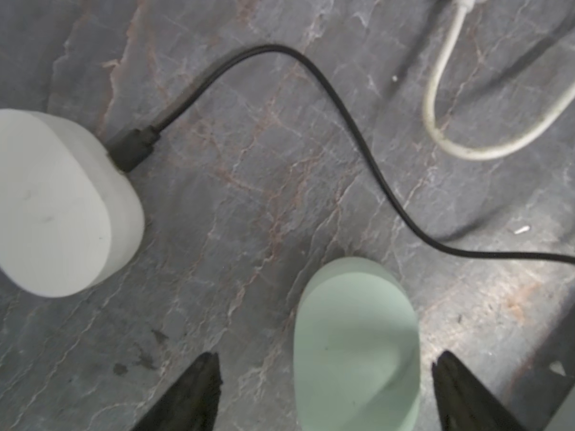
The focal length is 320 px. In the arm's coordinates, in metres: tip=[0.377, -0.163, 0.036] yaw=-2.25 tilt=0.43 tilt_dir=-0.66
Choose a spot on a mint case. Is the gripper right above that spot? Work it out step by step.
Mint case: at (358, 392)
Spot straight below the gripper: (325, 354)
Error right in the picture ≈ 0.010 m
Error up in the picture ≈ -0.011 m
Picture right, in the arm's axes = (cos(yaw), sin(yaw)) = (cos(-2.25), sin(-2.25)) = (-0.628, -0.778)
Picture up, in the arm's axes = (-sin(yaw), cos(yaw)) = (0.778, -0.628)
Move = error right × picture right + error up × picture up = 0.010 × (-0.628, -0.778) + (-0.011) × (0.778, -0.628) = (-0.015, -0.001) m
Target = tip + move = (0.377, -0.163) + (-0.015, -0.001) = (0.362, -0.164) m
Length of the move = √((-0.015)² + (-0.001)²) = 0.015 m
Lined up (within 0.02 m)? 0.015 < 0.02, so yes
